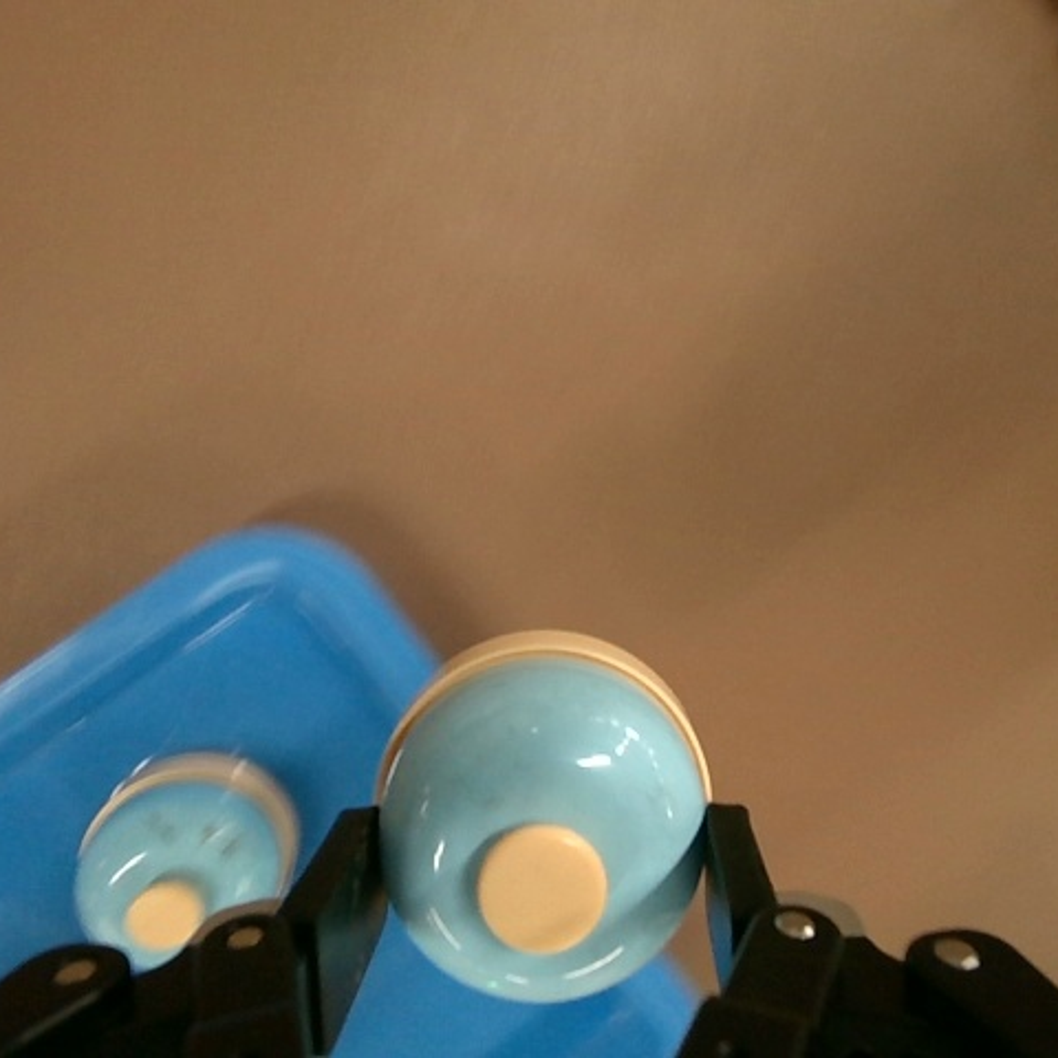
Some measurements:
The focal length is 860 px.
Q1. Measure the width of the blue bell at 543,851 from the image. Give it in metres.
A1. 0.053

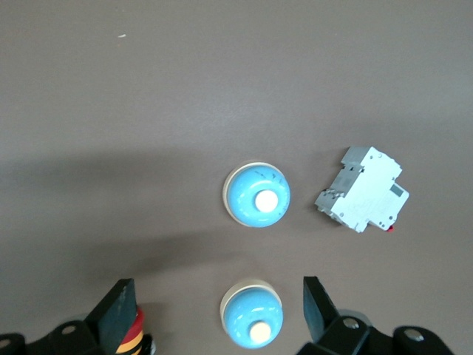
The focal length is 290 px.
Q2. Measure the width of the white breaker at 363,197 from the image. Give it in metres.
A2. 0.069

